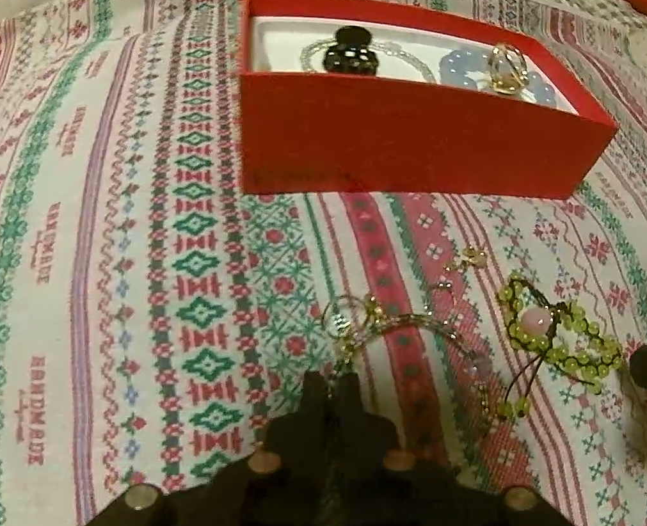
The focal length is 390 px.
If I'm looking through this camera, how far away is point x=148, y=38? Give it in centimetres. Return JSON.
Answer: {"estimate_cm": 21.9}
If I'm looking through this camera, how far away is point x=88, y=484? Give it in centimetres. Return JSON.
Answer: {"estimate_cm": 9.4}
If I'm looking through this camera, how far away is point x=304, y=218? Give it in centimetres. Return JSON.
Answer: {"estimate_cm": 15.6}
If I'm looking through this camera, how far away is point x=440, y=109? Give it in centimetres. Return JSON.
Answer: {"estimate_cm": 13.5}
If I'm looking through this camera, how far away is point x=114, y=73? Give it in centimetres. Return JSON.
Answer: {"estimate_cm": 19.6}
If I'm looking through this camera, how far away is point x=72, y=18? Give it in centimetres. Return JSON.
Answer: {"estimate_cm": 24.4}
